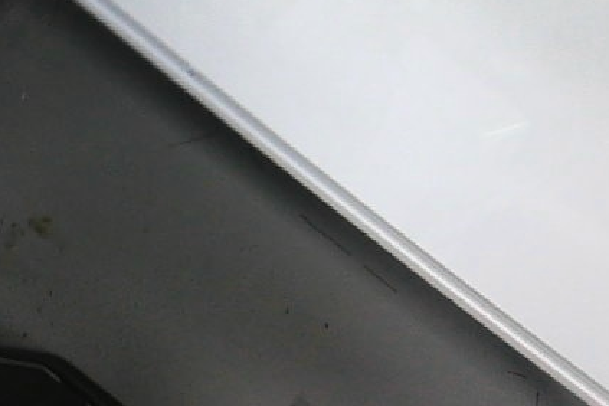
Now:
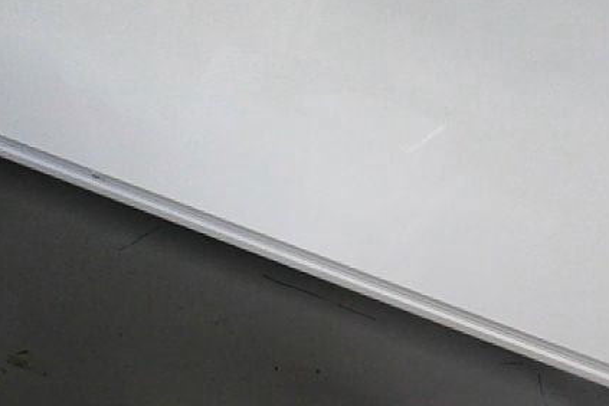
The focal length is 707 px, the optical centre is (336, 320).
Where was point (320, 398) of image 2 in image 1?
[322, 352]
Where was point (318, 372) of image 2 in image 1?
[328, 327]
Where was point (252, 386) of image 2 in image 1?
[260, 321]
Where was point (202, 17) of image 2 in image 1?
out of view
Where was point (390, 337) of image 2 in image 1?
[408, 314]
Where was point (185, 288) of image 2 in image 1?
[220, 205]
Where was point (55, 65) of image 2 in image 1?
out of view
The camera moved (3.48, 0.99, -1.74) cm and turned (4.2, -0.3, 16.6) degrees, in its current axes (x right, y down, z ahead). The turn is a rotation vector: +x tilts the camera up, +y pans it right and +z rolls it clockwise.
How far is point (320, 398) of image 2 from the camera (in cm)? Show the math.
In image 1: (322, 352)
Lens distortion: small
Corrected for the turn = (322, 352) rotated by (-4.2, 0.3, -16.6) degrees = (343, 406)
Shift in x = 343 - 320 = 23 px
Pixels from centre = 343 - 336 = 7 px
Depth = (focal length * move right - pixels from centre * move ahead) / shift = (707 * 3.48 - 7 * (-1.74)) / 23 = (2460.36 - (-12.18)) / 23 = 2472.54 / 23 = 107.5 cm
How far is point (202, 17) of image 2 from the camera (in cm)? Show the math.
In image 1: out of view, so can't triangulate
Depth ~ 38.6 cm
